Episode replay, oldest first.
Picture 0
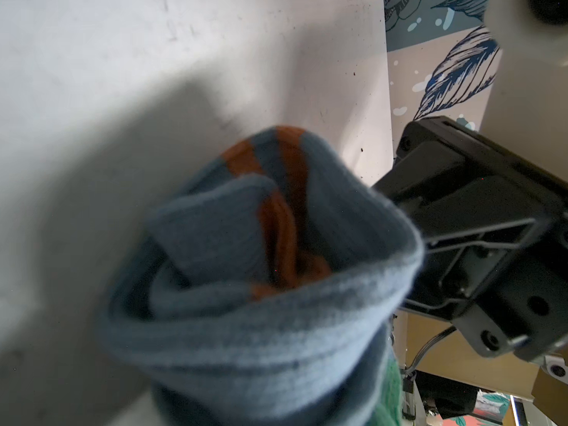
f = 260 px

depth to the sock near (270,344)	1.7 inches
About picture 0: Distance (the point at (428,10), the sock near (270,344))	23.7 inches
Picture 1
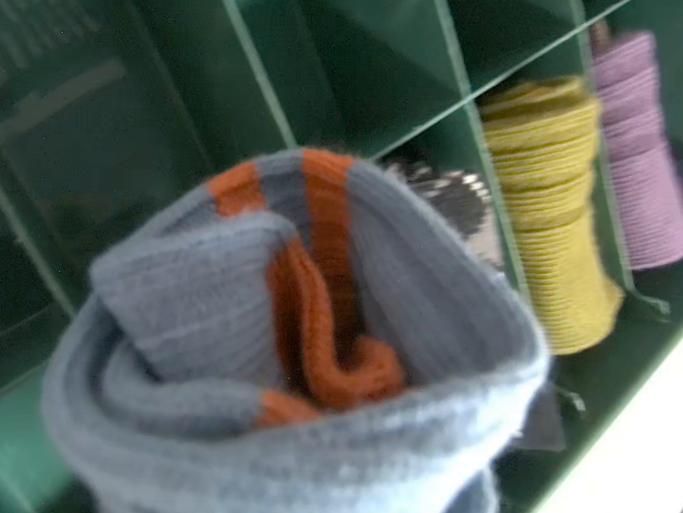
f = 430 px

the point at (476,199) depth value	4.7 inches
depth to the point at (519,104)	5.6 inches
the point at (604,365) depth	6.8 inches
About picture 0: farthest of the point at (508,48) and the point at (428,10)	the point at (428,10)
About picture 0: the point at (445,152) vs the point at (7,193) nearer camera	the point at (7,193)
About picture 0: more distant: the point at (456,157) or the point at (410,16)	the point at (410,16)
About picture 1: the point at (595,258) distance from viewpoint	6.4 inches
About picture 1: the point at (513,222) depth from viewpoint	5.8 inches
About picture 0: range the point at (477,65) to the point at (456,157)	19.9 inches
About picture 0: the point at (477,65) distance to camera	18.5 inches
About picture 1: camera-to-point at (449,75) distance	5.3 inches
